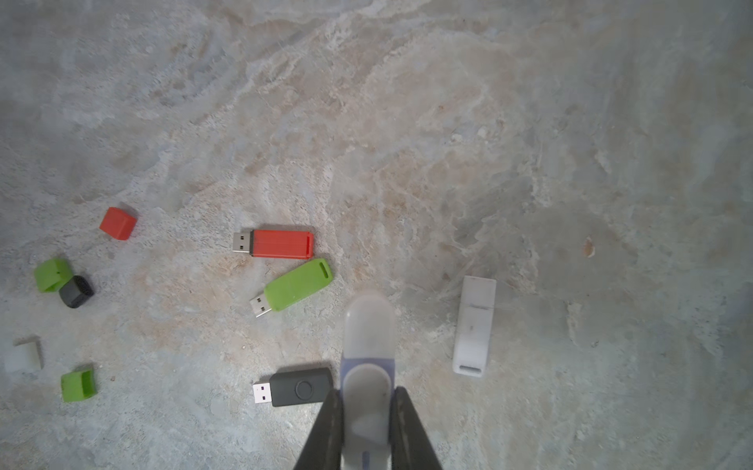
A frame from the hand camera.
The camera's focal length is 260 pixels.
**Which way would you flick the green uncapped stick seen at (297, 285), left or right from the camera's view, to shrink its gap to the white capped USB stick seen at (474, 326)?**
right

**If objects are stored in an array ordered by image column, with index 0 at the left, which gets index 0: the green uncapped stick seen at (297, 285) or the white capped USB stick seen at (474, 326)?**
the green uncapped stick

